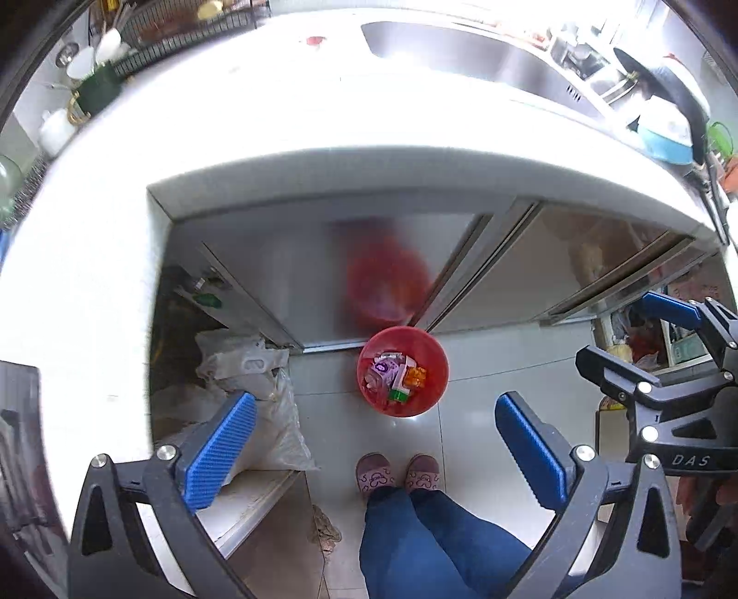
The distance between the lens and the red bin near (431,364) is 72cm.
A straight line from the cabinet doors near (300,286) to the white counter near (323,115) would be 26cm long.
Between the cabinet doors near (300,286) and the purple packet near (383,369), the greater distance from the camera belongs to the purple packet.
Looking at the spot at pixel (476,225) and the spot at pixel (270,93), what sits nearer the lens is the spot at pixel (270,93).
